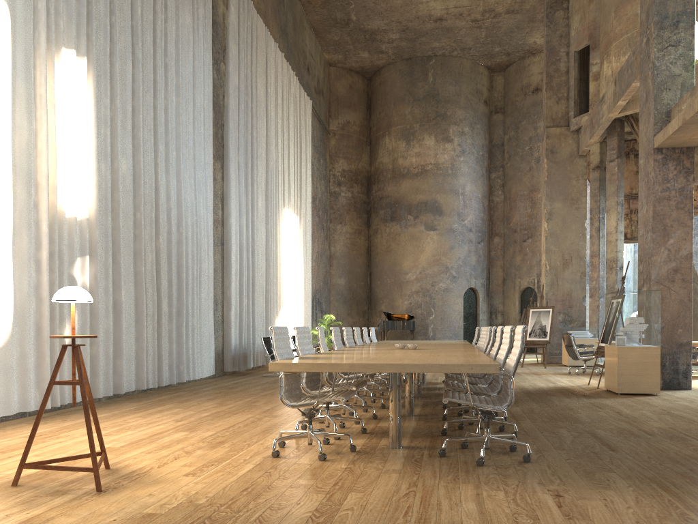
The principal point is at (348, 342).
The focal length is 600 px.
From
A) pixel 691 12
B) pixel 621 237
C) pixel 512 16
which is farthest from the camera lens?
pixel 512 16

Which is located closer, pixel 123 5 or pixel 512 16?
pixel 123 5

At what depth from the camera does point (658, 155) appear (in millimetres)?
9546

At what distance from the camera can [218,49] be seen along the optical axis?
12546mm

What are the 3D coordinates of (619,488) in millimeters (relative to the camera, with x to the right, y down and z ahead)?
(1688, 905, 3741)

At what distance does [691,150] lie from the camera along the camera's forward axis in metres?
9.47

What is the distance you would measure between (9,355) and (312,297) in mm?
15143

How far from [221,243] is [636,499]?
10.7 meters

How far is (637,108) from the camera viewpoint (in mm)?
12895

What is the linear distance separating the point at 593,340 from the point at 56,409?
12.6 meters

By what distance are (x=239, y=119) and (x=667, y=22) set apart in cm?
842

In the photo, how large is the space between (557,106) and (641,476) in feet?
49.1

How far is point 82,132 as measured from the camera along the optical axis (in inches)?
299

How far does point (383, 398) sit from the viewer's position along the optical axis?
8.53 m

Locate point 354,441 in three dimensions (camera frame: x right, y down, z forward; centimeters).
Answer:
(5, 87, 530)

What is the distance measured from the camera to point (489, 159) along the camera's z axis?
81.2ft

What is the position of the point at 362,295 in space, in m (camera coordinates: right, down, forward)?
(0.56, -1.99, 25.23)

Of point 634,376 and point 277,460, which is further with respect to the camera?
point 634,376

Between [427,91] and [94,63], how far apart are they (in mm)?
17823

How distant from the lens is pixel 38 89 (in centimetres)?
683

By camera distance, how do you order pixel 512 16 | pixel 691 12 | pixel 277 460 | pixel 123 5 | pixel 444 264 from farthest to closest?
1. pixel 444 264
2. pixel 512 16
3. pixel 691 12
4. pixel 123 5
5. pixel 277 460

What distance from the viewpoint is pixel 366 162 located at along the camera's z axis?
25352mm
